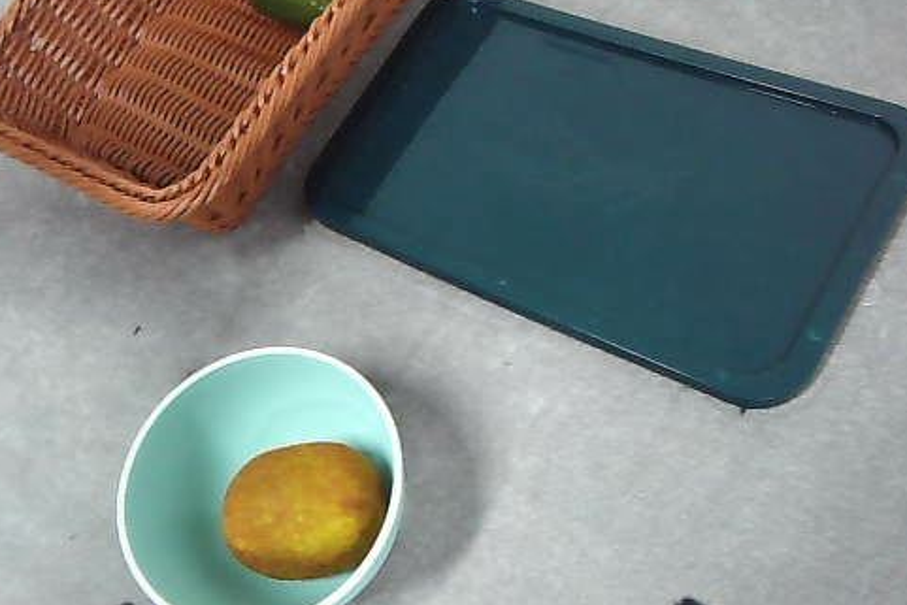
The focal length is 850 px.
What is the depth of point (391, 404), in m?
0.403
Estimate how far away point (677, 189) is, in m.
0.404
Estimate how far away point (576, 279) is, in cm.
39.8
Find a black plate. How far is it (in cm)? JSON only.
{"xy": [619, 185], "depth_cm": 41.2}
